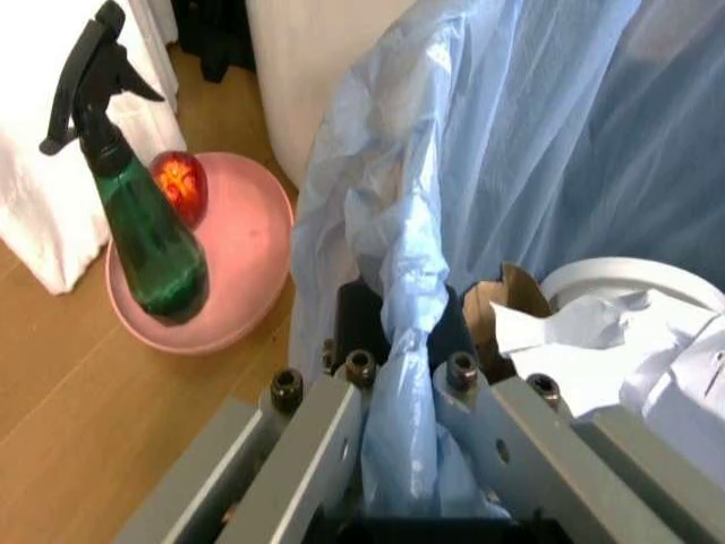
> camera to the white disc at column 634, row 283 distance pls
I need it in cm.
roughly 18.7 centimetres
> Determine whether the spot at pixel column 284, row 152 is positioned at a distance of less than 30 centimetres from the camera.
no
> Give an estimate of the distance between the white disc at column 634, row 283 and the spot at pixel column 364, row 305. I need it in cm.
roughly 15.5 centimetres
